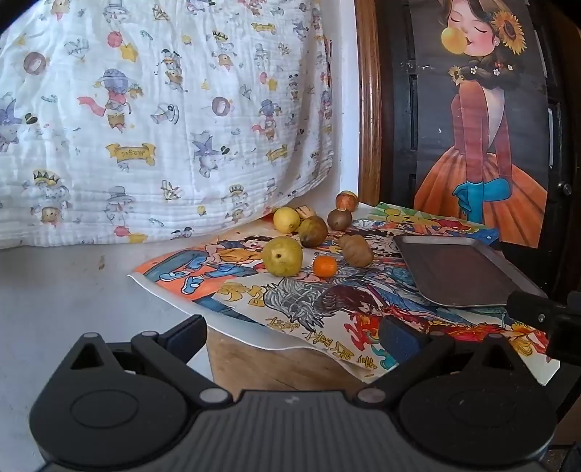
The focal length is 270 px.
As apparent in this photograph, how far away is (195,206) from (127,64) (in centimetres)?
24.3

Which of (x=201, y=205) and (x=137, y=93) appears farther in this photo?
(x=201, y=205)

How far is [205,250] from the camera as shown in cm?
43.2

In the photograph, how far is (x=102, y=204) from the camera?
27.2 cm

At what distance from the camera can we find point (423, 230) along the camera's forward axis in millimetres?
570

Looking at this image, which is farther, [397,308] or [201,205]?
[201,205]

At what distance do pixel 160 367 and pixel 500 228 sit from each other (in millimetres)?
1171

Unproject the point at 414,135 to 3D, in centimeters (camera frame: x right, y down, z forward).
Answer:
(48.2, -45.8, 91.8)

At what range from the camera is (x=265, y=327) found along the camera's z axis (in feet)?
0.741

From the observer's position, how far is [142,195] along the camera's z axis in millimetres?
314

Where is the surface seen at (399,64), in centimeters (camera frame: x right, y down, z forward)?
(44.0, -76.7, 83.9)

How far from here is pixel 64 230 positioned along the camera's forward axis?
23.5 cm

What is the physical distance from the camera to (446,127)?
840mm

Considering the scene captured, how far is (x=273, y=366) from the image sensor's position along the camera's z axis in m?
0.412

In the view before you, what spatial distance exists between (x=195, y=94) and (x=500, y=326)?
507 millimetres

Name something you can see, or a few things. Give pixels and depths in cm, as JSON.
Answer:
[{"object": "lemon", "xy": [286, 219], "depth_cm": 54.5}, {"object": "colourful cartoon poster", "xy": [326, 312], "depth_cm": 24.9}, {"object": "girl", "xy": [483, 127], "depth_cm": 76.2}, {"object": "yellow-green pear", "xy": [282, 256], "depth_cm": 32.7}, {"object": "white printed cloth", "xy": [163, 108], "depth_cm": 30.6}, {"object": "empty grey metal tray", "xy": [457, 272], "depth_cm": 36.8}]

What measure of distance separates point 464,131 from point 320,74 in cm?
61.6

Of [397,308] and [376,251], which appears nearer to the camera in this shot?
[397,308]
